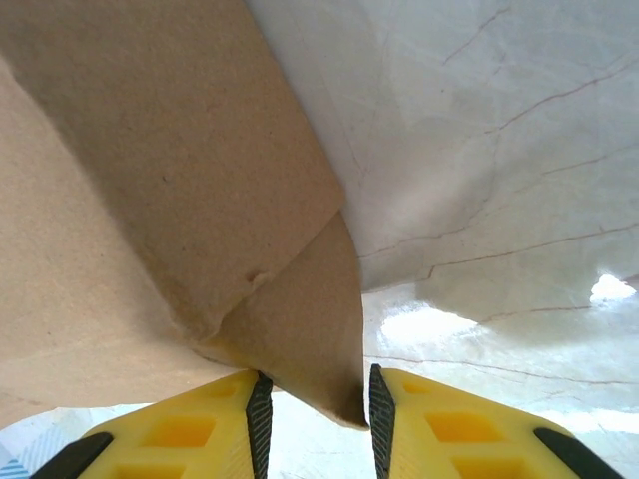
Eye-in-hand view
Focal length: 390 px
1. What's the distance to the box at (310, 329) from the camera position?
8.6 centimeters
2. How far does the camera sit from pixel (263, 81)?
7.9 centimeters
3. How far does pixel (360, 427) lie from the point of view of this shot?
10.2 centimeters
4. What is the Euclidean distance between pixel (360, 427) and the box at (310, 329)?
3.6 centimeters
5. Give the depth of pixel (242, 177) relative to the camera.
7.0 centimeters
